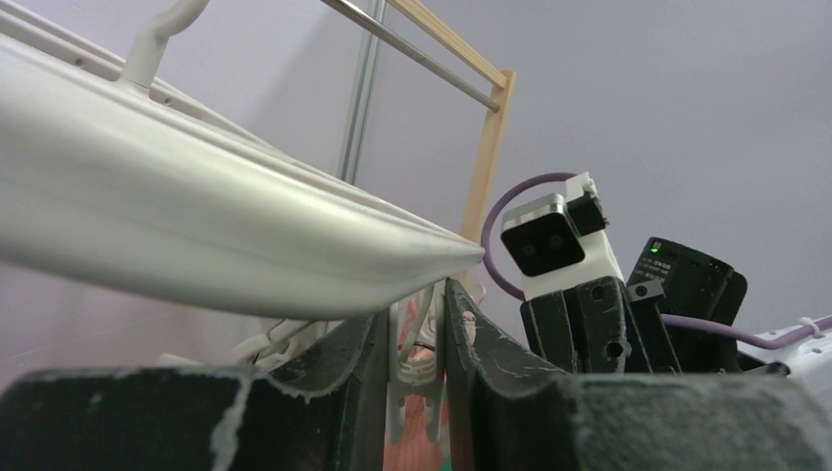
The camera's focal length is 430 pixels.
Distance from the fingertips to the white clip seen at (x=417, y=373): 37 millimeters.
